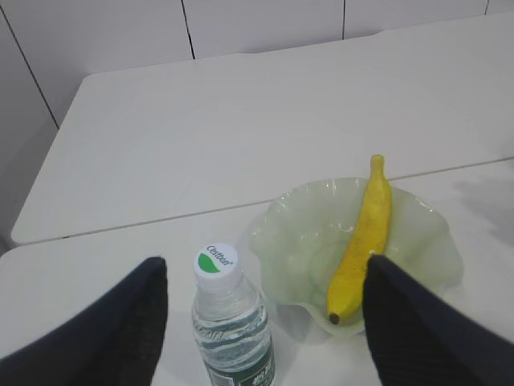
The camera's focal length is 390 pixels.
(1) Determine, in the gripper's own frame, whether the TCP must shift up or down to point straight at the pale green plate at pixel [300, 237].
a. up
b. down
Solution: b
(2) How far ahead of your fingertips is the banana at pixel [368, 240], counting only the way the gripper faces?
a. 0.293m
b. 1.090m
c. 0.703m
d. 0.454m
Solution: a
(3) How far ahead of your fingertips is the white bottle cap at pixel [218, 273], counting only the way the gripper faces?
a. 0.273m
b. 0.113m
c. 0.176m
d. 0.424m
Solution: b
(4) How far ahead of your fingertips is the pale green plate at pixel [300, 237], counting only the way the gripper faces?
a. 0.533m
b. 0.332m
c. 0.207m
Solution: b
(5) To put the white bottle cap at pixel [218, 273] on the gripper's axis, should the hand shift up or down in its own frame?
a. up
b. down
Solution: b
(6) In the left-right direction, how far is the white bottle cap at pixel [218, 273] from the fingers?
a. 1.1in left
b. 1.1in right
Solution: a
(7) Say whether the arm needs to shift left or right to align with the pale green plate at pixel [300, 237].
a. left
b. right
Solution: b
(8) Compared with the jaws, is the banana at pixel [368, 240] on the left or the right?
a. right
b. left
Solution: a
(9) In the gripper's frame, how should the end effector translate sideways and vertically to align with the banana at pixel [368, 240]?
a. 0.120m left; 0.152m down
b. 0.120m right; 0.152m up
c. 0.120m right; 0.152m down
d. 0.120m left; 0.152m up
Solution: c
